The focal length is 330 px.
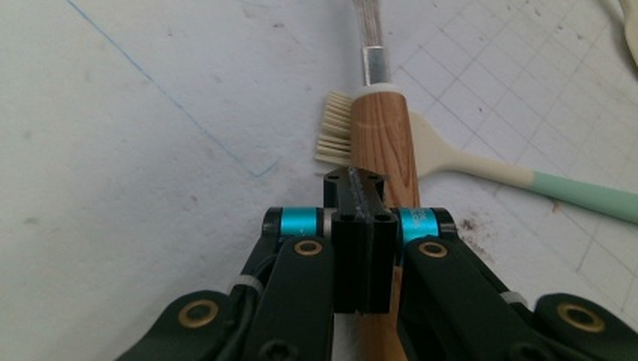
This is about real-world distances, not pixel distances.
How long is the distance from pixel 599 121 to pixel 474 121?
0.263 ft

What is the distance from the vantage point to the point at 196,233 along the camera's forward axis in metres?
0.113

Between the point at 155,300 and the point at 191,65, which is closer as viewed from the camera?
the point at 155,300

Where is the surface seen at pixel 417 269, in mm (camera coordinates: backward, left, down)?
(-66, -20, 19)

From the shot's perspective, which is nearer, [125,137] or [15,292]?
[15,292]

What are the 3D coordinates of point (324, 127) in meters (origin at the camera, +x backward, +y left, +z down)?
(-0.133, -0.003, -0.021)

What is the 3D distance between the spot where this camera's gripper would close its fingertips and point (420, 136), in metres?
0.050

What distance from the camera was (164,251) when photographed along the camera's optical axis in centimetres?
10.9

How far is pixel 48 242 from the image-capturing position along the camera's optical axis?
0.336 ft

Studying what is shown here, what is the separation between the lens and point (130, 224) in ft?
0.358

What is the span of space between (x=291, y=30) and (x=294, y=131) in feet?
0.173

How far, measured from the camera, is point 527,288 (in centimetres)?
13.2

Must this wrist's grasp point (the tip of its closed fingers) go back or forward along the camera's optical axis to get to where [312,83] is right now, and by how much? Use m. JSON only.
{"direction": "forward", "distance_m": 0.031}

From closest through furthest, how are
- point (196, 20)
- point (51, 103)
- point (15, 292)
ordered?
point (15, 292)
point (51, 103)
point (196, 20)

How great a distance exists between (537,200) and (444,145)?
0.173ft

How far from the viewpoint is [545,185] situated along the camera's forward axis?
0.478ft

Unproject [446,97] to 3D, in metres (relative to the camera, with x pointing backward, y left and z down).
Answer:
(-0.158, -0.062, -0.040)

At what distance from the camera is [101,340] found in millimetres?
97

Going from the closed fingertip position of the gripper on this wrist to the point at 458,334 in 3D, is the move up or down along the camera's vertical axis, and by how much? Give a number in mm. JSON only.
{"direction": "down", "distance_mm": 18}

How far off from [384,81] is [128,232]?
11.7cm

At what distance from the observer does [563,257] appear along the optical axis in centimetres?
14.1

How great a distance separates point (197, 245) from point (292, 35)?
0.335ft

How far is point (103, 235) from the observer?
0.349 feet

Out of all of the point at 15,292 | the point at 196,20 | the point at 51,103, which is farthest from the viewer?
the point at 196,20

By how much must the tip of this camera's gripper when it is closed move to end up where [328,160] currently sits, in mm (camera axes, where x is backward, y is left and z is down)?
(-18, 6, -14)

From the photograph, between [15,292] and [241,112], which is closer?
[15,292]

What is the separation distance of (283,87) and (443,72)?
0.082 meters
